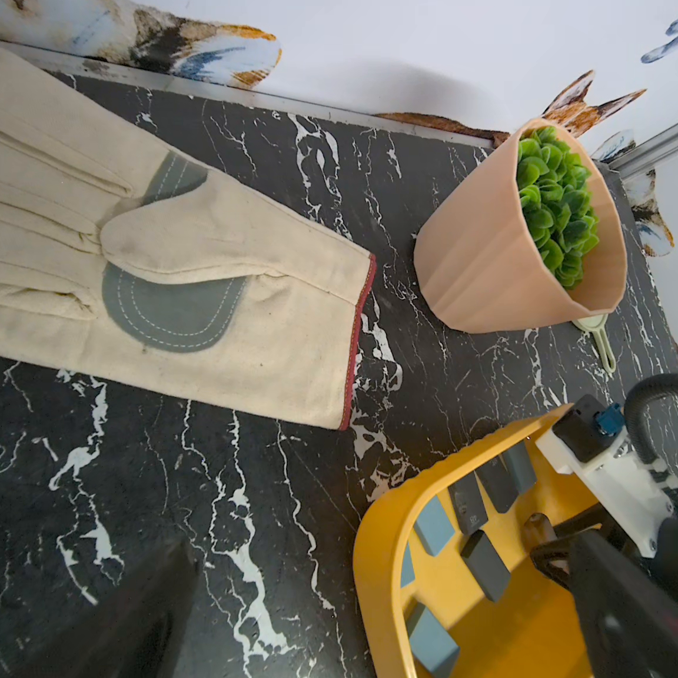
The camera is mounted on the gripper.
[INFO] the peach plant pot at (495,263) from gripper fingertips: 7.7 in
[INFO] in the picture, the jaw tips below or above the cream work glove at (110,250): below
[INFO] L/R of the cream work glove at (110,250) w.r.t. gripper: left
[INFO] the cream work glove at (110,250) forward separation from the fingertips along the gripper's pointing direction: 5.4 in
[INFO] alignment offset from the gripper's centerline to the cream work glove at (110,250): 5.6 in left, 1.2 in up
